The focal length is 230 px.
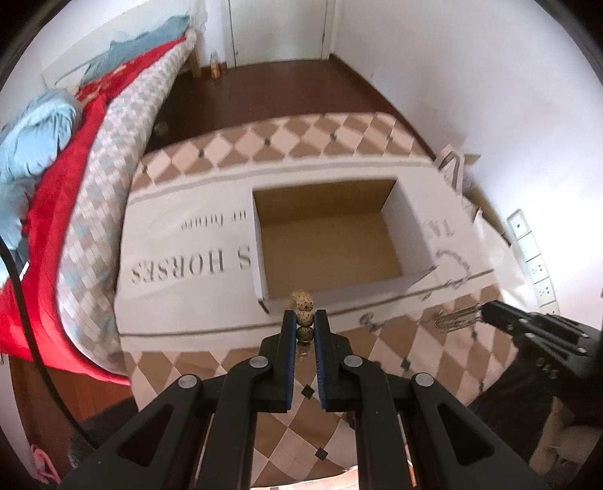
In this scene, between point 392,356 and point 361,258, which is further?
point 361,258

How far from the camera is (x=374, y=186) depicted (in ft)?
0.86

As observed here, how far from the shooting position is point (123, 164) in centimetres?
36.9

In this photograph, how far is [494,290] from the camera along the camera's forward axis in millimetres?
279

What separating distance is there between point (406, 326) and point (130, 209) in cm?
45.4

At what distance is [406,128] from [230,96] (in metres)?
1.15

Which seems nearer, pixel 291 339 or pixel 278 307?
pixel 291 339

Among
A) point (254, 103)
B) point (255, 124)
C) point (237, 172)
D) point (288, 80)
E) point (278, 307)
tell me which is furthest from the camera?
point (288, 80)

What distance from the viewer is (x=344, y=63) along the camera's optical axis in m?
1.42

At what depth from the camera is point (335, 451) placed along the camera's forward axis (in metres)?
0.19

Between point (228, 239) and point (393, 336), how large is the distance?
0.24m

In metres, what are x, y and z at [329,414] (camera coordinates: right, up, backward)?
(0.028, -0.174, -0.210)

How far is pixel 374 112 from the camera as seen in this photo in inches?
47.46

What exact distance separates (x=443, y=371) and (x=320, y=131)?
44.1 cm

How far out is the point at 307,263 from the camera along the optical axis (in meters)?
0.28

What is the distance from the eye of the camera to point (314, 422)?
8.11 inches

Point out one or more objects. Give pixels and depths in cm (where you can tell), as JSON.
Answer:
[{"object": "open white cardboard box", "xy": [334, 251], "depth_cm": 28.7}, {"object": "tan wooden bead bracelet", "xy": [303, 316]}]

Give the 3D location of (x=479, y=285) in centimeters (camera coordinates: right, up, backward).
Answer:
(27.4, -4.6, -28.1)
